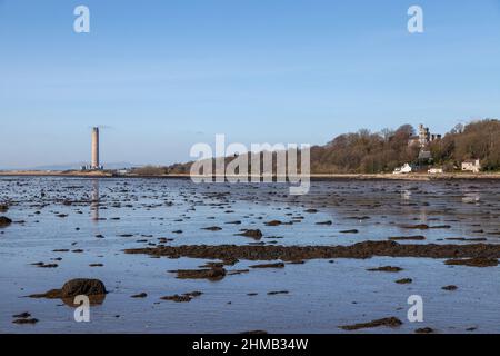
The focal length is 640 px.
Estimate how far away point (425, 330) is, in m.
11.559
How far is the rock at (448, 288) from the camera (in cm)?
1518.8
